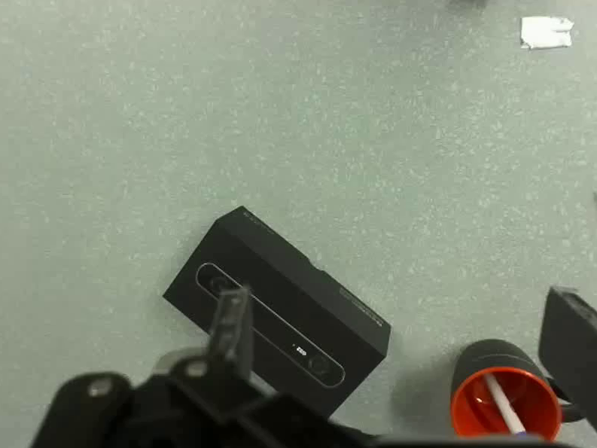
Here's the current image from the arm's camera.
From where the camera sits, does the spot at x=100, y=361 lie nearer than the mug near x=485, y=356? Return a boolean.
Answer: false
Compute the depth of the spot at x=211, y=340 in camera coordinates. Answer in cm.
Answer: ~12.8 cm
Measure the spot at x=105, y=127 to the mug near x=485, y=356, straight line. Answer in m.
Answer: ~0.456 m
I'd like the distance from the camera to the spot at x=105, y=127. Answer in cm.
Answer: ~60.7 cm
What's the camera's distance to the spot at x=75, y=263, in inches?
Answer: ~25.7 in
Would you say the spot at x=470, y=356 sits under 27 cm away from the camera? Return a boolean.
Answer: false
